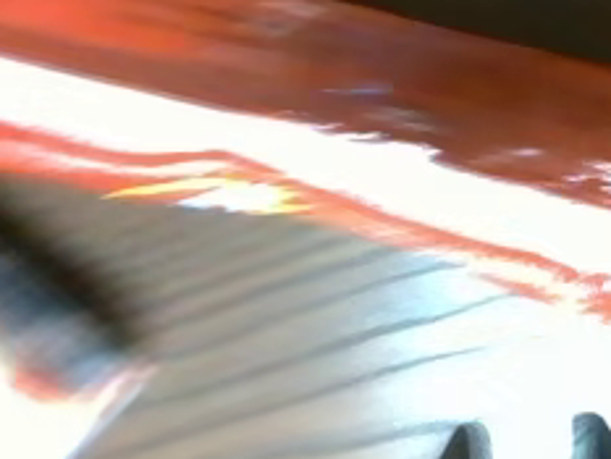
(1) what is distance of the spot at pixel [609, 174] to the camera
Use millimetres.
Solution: It's roughly 128 millimetres from the lens.
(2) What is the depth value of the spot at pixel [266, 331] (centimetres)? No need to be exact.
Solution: Roughly 18 centimetres.
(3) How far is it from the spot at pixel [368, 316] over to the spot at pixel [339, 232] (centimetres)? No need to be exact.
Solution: I'd say 2 centimetres.
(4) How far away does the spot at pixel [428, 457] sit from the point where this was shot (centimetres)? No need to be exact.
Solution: Depth: 18 centimetres.
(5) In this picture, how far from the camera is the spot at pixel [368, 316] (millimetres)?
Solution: Roughly 174 millimetres.
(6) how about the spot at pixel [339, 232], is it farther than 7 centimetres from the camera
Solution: yep
